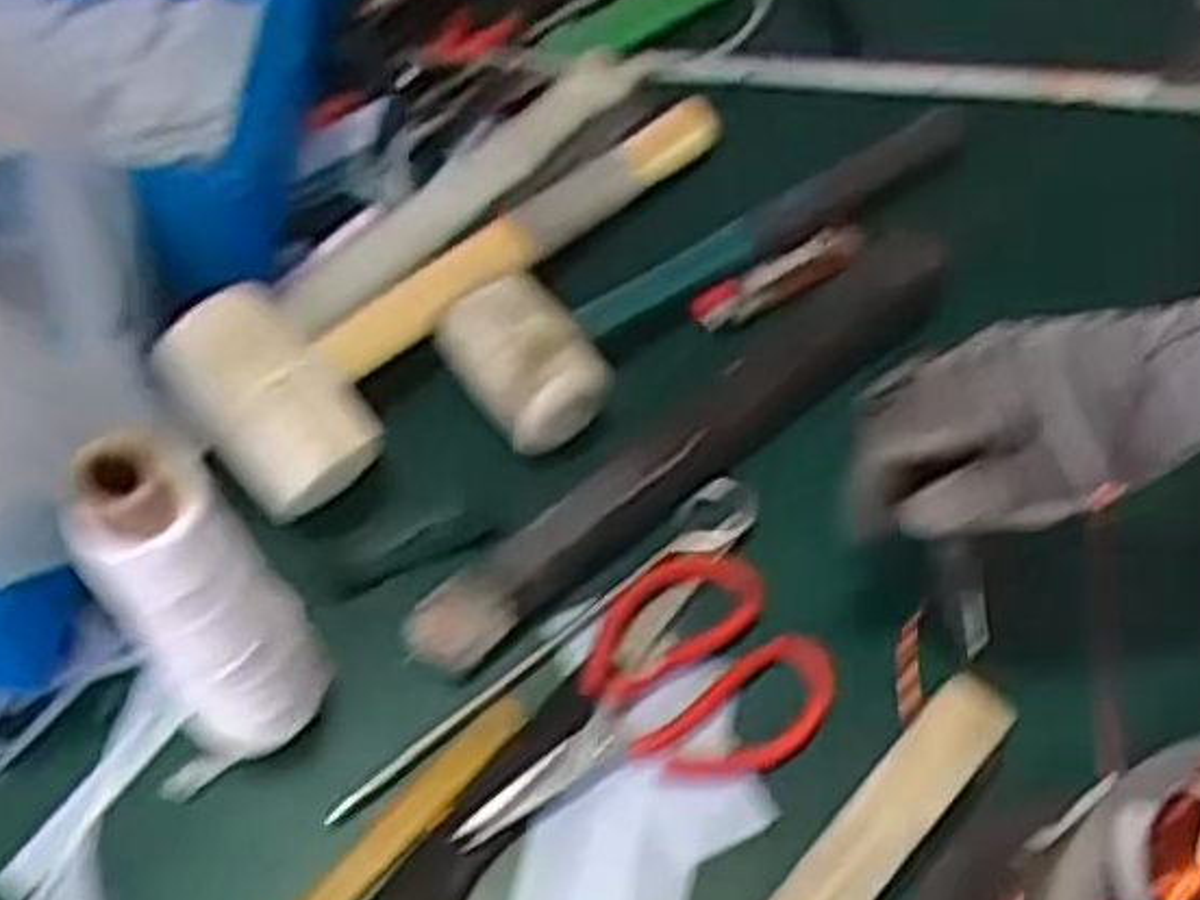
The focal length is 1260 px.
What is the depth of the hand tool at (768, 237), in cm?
61.6
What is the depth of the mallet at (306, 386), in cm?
57.6
